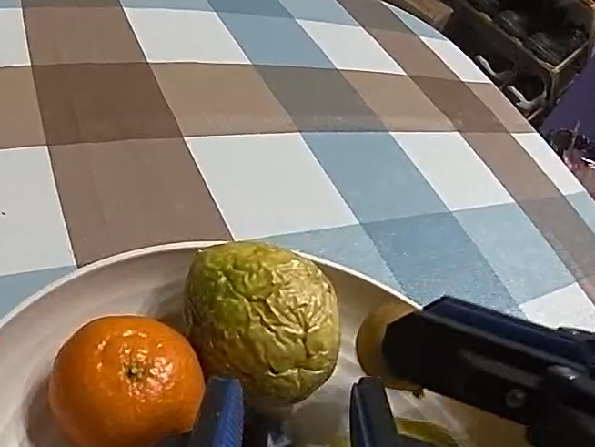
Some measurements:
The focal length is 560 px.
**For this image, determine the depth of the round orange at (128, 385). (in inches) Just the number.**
5.9

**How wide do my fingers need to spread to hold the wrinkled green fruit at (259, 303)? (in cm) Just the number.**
4.9

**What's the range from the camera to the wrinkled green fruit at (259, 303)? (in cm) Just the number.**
17.4

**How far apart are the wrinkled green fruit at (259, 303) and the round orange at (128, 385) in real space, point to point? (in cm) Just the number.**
4.8

